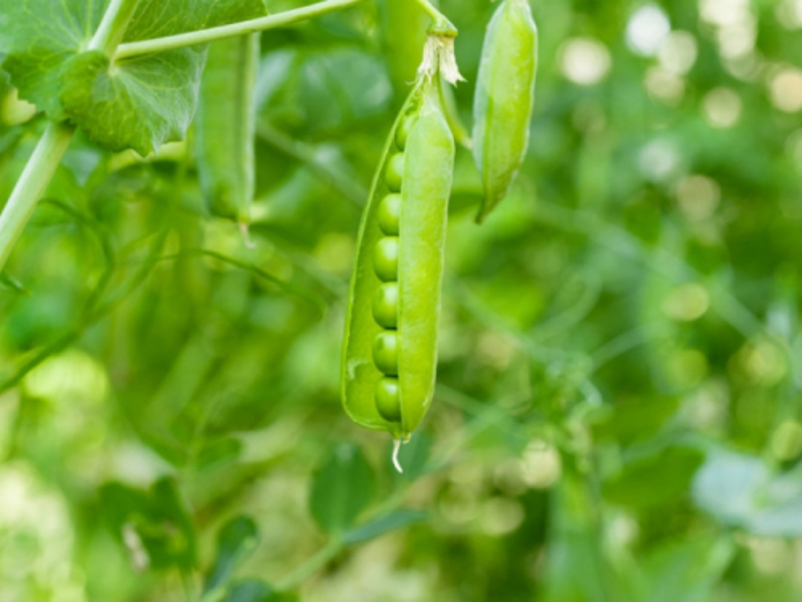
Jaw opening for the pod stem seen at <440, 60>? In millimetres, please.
8mm

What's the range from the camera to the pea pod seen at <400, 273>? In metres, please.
0.278m

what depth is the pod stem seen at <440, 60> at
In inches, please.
11.3in

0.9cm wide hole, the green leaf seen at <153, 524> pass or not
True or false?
False

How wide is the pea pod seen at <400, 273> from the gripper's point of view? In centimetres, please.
1.8cm

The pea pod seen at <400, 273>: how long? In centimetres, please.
7.1cm

